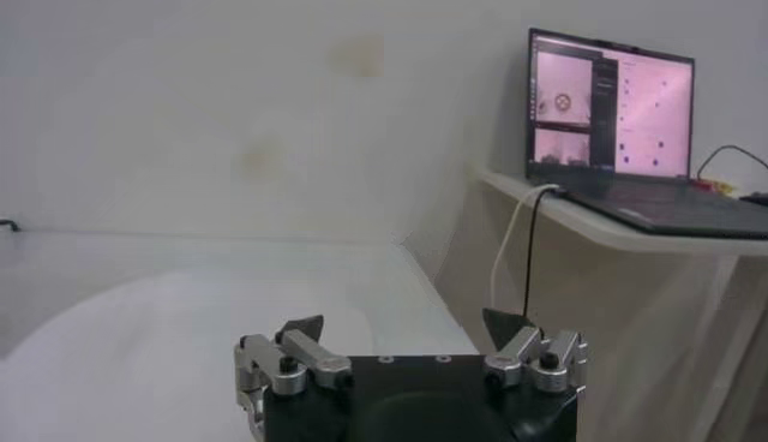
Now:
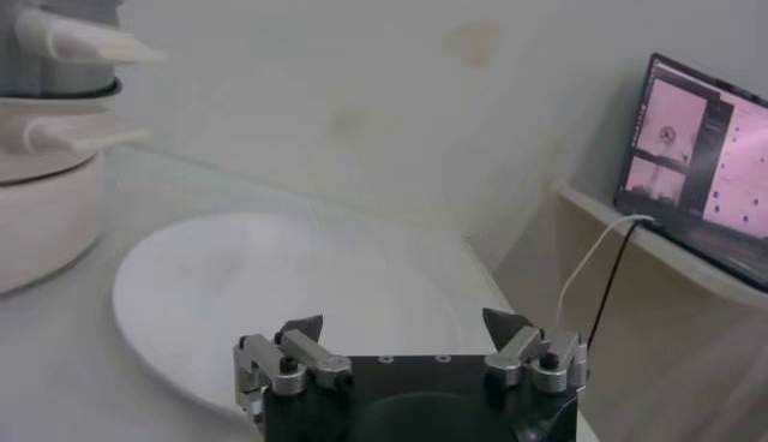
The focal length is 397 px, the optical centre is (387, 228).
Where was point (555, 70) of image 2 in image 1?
[443, 64]
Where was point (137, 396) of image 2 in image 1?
out of view
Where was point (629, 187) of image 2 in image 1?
[538, 159]
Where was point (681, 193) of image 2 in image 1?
[589, 153]
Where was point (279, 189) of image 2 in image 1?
[203, 239]
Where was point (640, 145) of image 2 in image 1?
[539, 117]
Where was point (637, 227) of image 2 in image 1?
[543, 197]
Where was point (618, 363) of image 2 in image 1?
[583, 325]
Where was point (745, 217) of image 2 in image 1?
[655, 161]
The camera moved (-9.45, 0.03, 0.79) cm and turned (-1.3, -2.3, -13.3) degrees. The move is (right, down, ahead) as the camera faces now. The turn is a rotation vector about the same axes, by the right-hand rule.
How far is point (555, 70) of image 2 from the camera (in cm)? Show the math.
Same point in image 1: (443, 64)
Lens distortion: small
Corrected for the turn = (443, 64) rotated by (1.3, 2.3, 13.3) degrees = (498, 72)
Disparity in x = 498 - 555 = -57 px
Pixels from centre = 498 - 387 = 111 px
Depth = (focal length · move right - pixels from centre · move ahead) / disparity = (397 · (-9.45) - 111 · 0.79) / (-57) = (-3751.65 - 87.69) / (-57) = -3839.34 / (-57) = 67.4 cm
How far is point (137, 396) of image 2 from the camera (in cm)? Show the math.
Same point in image 1: out of view, so can't triangulate
Estimated depth ≈ 25.0 cm
